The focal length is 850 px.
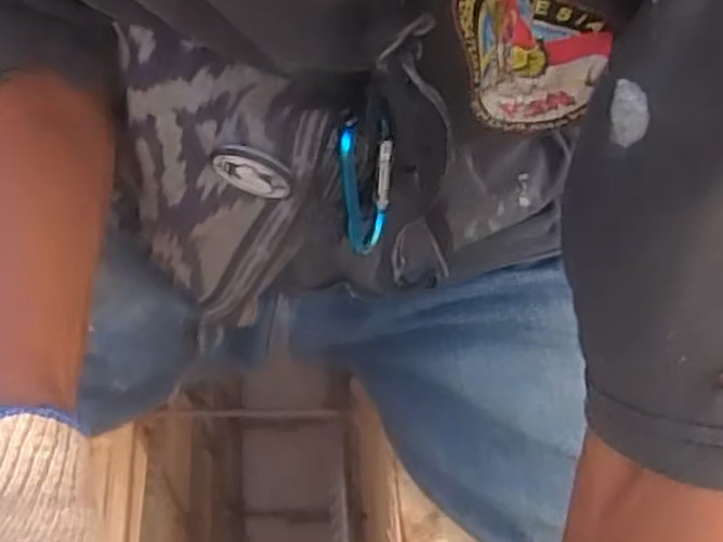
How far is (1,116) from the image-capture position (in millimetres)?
389

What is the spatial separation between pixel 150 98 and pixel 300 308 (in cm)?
16.8

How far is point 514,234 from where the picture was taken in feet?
1.695

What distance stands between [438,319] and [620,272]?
0.894 feet

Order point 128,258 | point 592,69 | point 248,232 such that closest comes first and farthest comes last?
point 592,69 < point 248,232 < point 128,258

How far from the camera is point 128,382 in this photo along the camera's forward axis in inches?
19.83

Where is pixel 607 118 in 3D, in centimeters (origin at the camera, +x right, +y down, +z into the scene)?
(6.4, -4.0, 22.6)

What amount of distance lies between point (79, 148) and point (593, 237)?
0.872 feet

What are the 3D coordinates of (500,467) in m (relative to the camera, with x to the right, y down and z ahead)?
(0.077, 0.110, 0.480)

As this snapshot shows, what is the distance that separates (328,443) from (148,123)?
74.7 centimetres

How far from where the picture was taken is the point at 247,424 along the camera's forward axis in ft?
3.556

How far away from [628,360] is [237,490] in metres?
0.847

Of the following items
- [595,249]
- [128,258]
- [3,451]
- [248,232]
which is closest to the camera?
[595,249]

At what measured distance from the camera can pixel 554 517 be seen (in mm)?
466

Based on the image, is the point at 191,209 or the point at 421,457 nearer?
the point at 191,209

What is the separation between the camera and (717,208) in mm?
210

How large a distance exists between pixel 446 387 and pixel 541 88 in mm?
242

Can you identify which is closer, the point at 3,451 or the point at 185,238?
the point at 3,451

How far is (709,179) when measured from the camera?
8.25 inches

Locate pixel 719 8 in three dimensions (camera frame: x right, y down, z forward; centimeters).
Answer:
(8.2, -6.1, 20.3)

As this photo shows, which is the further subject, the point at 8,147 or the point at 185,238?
the point at 185,238

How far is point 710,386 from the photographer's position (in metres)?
0.219

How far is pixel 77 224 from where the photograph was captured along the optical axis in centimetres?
39.3
